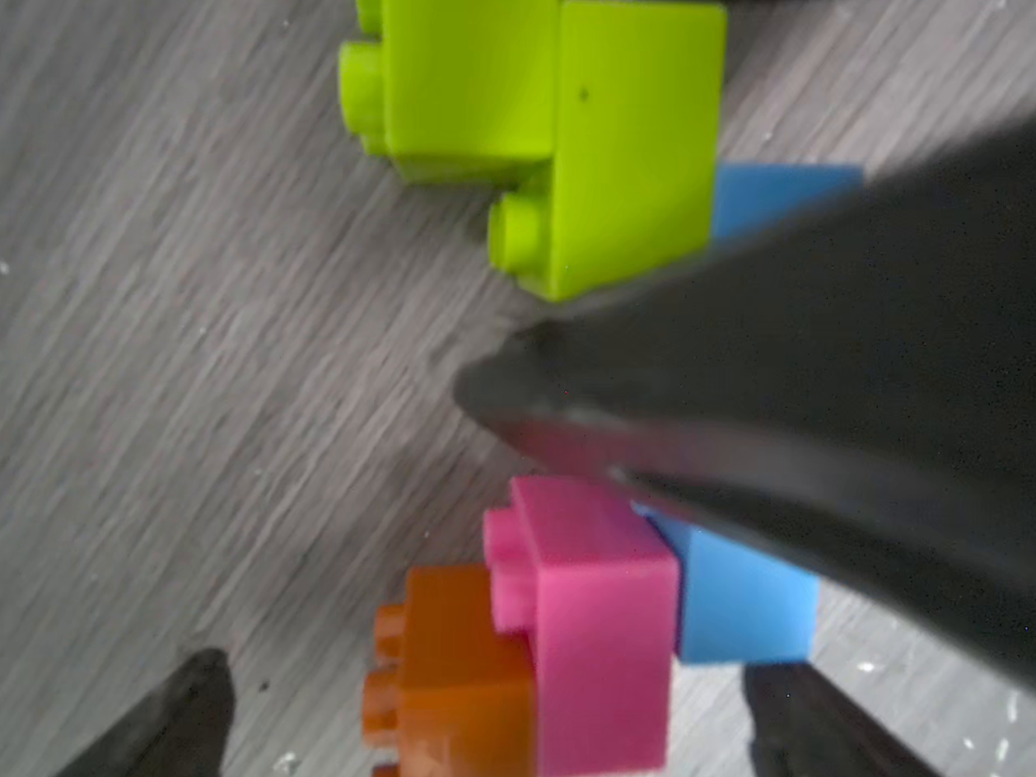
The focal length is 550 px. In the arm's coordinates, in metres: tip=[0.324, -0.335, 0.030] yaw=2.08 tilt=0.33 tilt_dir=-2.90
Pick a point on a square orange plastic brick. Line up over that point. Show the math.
Square orange plastic brick: pixel (463, 713)
Where the gripper would land: (478, 685)
Gap right in the picture ≈ -0.004 m
Gap up in the picture ≈ 0.013 m, after correcting for the viewing angle (in raw pixels, the point is below the landing spot)
Picture right, in the arm's axes = (cos(yaw), sin(yaw)) = (cos(2.08), sin(2.08)) = (-0.487, 0.873)
Picture up, in the arm's axes = (-sin(yaw), cos(yaw)) = (-0.873, -0.487)
Move = gap right · picture right + gap up · picture up = -0.004 · (-0.487, 0.873) + 0.013 · (-0.873, -0.487) = (-0.009, -0.010) m
New position = tip + move = (0.324, -0.335) + (-0.009, -0.010) = (0.315, -0.345) m
Distance to move = √((-0.009)² + (-0.010)²) = 0.013 m
Already lined up (within 0.02 m)? 0.013 < 0.02, so yes
